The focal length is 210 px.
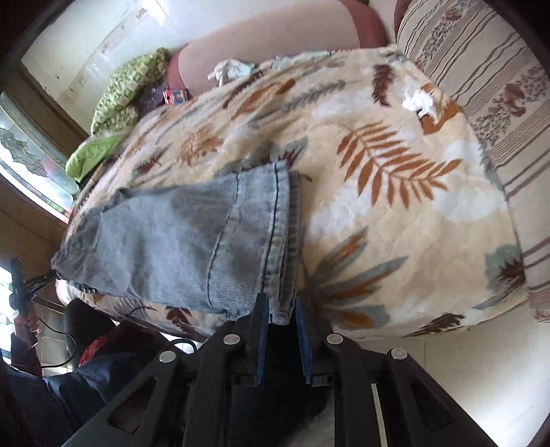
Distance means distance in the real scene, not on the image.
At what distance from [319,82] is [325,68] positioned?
0.10m

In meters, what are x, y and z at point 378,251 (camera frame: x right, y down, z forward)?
(0.097, 0.009, 0.190)

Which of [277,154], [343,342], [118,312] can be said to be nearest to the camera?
[343,342]

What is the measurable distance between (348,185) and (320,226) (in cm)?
6.0

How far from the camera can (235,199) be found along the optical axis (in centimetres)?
24.8

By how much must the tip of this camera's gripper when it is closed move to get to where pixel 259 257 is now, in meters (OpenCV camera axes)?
(-0.020, -0.023, 0.078)

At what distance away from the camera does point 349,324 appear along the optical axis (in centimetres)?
19.9

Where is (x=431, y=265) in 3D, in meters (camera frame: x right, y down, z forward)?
(0.148, 0.022, 0.166)

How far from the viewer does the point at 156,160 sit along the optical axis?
1.414 ft

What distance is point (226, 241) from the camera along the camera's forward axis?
23.0 centimetres

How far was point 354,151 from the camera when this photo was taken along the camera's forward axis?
0.798 ft

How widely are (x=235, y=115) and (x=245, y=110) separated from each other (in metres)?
0.02

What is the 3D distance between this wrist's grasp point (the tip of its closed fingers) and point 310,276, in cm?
8.3

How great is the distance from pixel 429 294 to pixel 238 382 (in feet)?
0.62

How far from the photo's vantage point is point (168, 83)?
0.57 meters

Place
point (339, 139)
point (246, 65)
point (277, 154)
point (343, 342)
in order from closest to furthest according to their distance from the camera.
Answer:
point (343, 342) → point (339, 139) → point (277, 154) → point (246, 65)

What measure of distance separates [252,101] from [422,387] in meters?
0.52

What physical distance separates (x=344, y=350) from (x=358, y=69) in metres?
0.54

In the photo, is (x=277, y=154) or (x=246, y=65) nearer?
(x=277, y=154)

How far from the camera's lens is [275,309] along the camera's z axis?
7.05 inches

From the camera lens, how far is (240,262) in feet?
0.68

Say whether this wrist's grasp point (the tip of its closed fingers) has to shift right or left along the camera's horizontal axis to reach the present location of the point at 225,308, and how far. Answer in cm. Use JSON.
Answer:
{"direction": "left", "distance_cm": 5.2}

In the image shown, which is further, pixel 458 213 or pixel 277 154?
pixel 277 154

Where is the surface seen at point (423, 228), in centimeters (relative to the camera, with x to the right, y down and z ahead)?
(14.7, -1.5, 17.8)

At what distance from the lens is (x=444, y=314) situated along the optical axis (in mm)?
179

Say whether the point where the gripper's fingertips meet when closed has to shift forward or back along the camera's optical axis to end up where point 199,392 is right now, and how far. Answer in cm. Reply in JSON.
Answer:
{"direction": "back", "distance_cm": 8.0}
